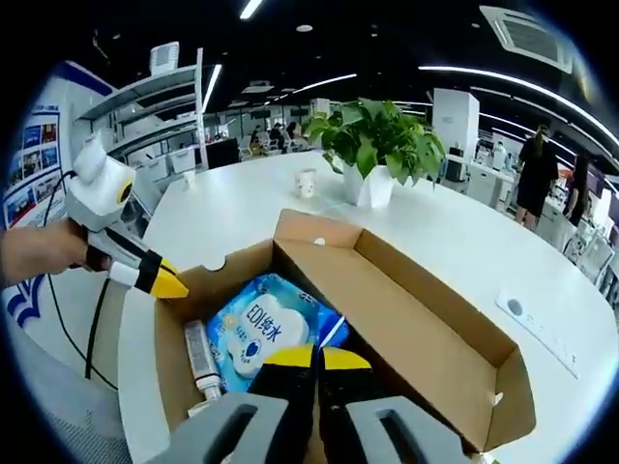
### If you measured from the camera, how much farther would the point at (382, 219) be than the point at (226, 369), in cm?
32.8

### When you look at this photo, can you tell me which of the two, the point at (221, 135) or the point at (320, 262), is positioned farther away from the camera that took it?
point at (221, 135)

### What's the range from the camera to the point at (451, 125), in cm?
366.3

